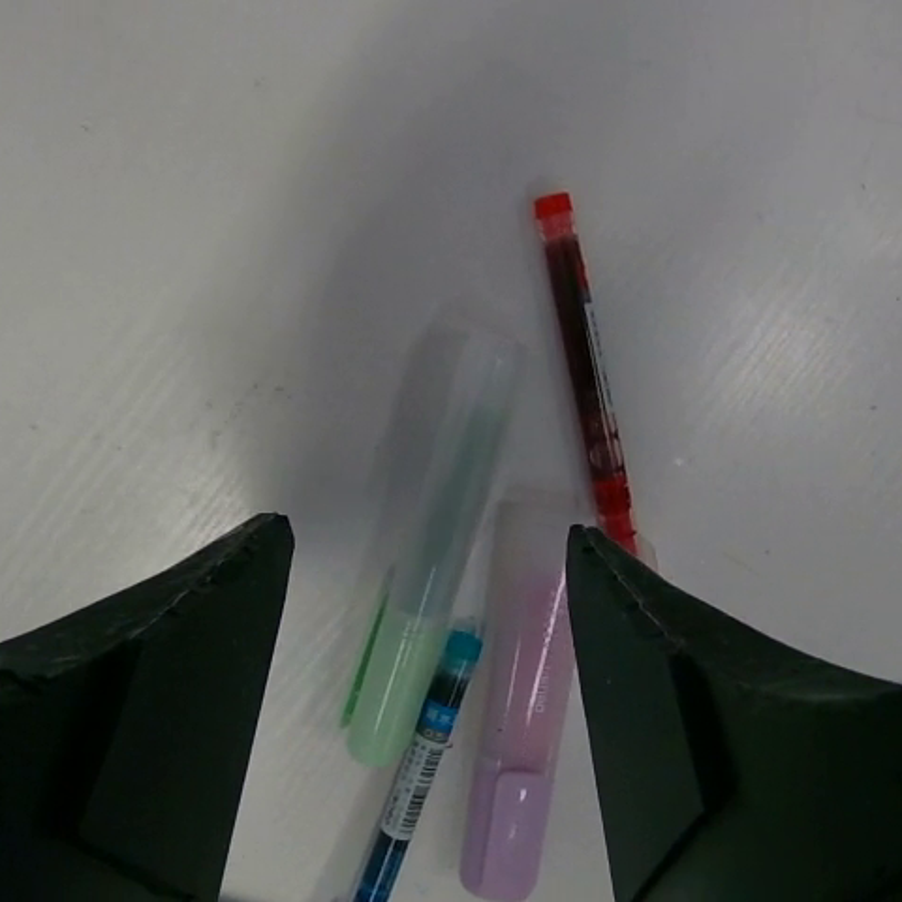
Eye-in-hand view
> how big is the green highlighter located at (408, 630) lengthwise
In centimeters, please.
It comes to about 12.2 cm.
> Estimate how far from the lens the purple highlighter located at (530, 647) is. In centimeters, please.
Approximately 21.2 cm.
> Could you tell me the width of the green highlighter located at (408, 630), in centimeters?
Approximately 1.8 cm.
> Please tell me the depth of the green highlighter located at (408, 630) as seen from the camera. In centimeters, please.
20.2 cm or so.
